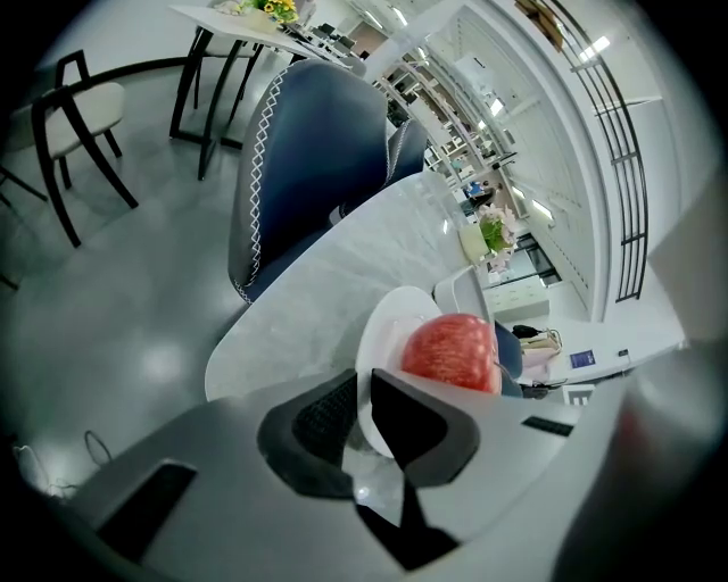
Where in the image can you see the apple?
[452, 350]

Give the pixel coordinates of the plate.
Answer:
(393, 330)

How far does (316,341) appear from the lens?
0.406 feet

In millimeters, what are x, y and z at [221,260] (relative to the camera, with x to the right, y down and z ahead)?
(-762, -166, 766)

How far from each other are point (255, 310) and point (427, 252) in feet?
0.921

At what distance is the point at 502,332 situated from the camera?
0.852 meters

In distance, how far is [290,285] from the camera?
0.121 meters

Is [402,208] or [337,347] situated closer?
[337,347]

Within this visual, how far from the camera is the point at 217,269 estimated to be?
0.744m

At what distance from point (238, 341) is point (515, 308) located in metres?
4.459

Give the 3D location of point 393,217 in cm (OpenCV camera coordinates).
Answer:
(4.5, -11.2, 24.6)

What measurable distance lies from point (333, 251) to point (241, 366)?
117 millimetres

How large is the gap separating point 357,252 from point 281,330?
0.348 feet

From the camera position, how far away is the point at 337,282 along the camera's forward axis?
0.149 metres

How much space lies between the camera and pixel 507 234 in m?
0.434

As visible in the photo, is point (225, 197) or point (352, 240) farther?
point (225, 197)

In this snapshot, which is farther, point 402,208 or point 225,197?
point 225,197

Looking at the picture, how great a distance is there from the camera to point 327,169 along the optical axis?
0.249m

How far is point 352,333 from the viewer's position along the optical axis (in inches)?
5.76
